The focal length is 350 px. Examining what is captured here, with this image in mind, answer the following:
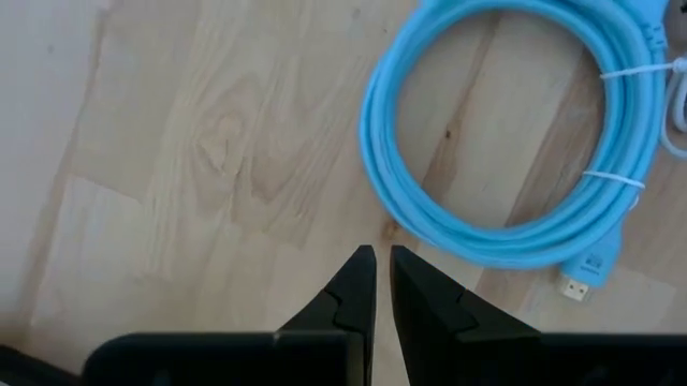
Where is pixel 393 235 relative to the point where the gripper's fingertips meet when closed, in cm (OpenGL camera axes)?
(1.5, -0.2, -7.7)

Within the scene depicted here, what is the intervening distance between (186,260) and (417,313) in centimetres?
16.6

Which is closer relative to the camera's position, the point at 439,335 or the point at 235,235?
the point at 439,335

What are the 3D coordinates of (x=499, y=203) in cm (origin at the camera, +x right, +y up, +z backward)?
(7.9, -0.3, -17.9)

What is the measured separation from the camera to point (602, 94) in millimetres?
167

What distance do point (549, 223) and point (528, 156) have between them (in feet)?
0.114

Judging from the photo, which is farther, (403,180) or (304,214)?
(304,214)

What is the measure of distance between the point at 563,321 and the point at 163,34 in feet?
0.861

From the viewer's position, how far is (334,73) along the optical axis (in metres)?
0.178

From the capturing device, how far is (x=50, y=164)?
0.201 metres

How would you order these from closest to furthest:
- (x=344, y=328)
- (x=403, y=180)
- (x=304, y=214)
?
(x=344, y=328) → (x=403, y=180) → (x=304, y=214)

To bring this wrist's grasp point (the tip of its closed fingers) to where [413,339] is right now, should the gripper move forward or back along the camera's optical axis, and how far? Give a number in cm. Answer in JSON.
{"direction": "back", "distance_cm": 3.1}

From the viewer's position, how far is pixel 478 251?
0.528 ft

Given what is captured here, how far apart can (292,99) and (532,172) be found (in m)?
0.129

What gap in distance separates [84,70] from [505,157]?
23.1 cm

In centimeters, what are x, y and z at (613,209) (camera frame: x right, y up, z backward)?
(12.0, -0.6, -15.5)

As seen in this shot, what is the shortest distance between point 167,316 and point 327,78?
16.8cm

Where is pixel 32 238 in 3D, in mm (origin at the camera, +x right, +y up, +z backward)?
(-190, -26, -209)

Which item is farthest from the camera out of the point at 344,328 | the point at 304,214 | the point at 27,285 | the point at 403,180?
the point at 27,285

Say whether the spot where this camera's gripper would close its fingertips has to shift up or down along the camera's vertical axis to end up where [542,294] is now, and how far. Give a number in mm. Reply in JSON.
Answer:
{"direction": "down", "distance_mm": 33}

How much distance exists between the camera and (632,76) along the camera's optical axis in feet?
0.492

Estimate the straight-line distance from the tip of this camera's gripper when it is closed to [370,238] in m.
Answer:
0.079

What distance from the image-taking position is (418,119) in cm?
17.7

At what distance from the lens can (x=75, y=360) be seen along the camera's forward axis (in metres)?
0.219

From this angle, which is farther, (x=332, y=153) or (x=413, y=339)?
(x=332, y=153)

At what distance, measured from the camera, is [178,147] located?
0.192m

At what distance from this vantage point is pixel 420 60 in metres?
0.172
